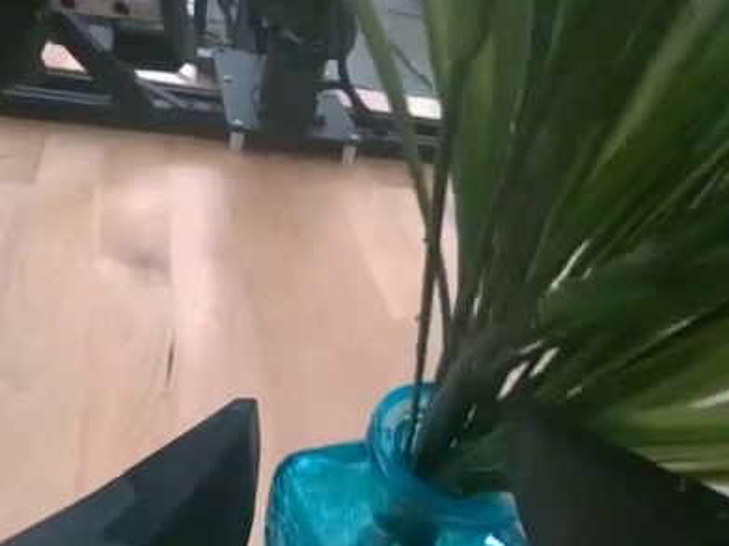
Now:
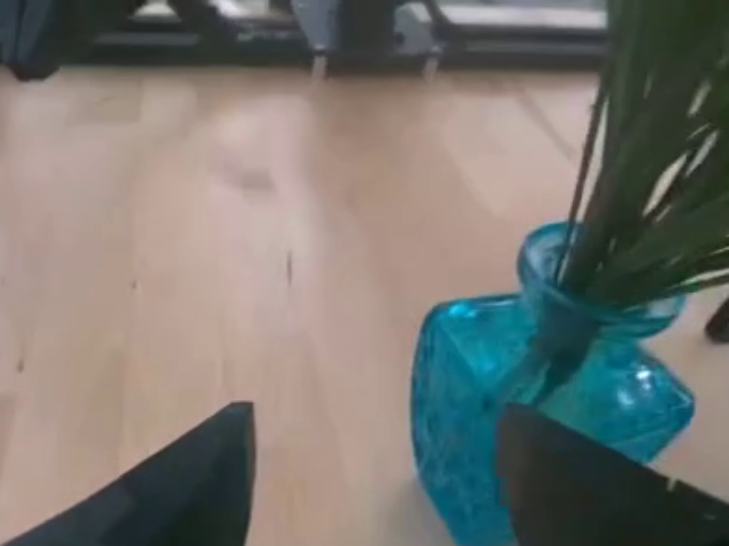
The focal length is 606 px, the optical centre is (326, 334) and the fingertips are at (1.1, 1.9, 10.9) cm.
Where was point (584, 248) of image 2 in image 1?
[437, 418]
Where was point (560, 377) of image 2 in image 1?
out of view
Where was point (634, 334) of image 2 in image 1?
[478, 527]
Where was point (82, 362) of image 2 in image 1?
out of view
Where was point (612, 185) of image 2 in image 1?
[467, 346]
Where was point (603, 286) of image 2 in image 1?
[454, 469]
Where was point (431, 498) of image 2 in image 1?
out of view
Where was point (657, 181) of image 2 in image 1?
[507, 374]
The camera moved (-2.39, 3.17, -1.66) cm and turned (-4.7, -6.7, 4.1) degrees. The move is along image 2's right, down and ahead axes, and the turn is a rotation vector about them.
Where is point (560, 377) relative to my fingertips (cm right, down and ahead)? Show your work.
Same point in image 1: out of view, so can't triangulate
Depth by eye ≈ 17.8 cm
Right of the camera = (x − centre x) × depth / focal length = (560 − 326) × 17.8 / 606 = 6.9 cm
Down from the camera = (y − centre y) × depth / focal length = (377 − 334) × 17.8 / 606 = 1.3 cm
From the fingertips = (right, down, depth) − fingertips = (6.9, 1.3, 17.8) − (1.1, 1.9, 10.9) = (5.8, -0.6, 6.9) cm
Is that point where the fingertips would close? no
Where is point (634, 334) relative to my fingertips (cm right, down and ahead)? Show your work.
Same point in image 1: (478, 527)
Lens distortion: small
With the camera's turn undone = (478, 527) rotated by (4.7, 6.7, -4.1) degrees = (564, 466)
Parallax in y = 466 − 334 = 132 px
Pixels from centre = 466 − 334 = 132 px
Depth = (focal length × move down − pixels from centre × move ahead) / parallax = (606 × 3.17 − 132 × (-1.66)) / 132 = (1921.02 − (-219.12)) / 132 = 2140.14 / 132 = 16.2 cm
Right of the camera = (x − centre x) × depth / focal length = (634 − 326) × 16.2 / 606 = 8.2 cm
Down from the camera = (y − centre y) × depth / focal length = (334 − 334) × 16.2 / 606 = 0.0 cm
From the fingertips = (right, down, depth) − fingertips = (8.2, 0.0, 16.2) − (1.1, 1.9, 10.9) = (7.1, -1.9, 5.3) cm
Is that point where the fingertips would close? no
